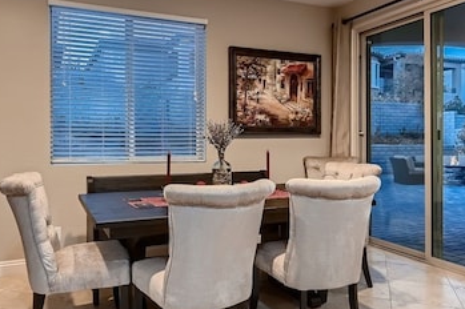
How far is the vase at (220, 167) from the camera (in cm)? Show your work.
Opposite edges: (222, 153), (222, 185)
Physical size ≈ 23.1 cm
Size in the image = 185 − 153 = 32 px
Focal length ≈ 410 px
Depth = focal length × physical size ÷ size in the image = 410 × 23.1 ÷ 32 = 296.0 cm
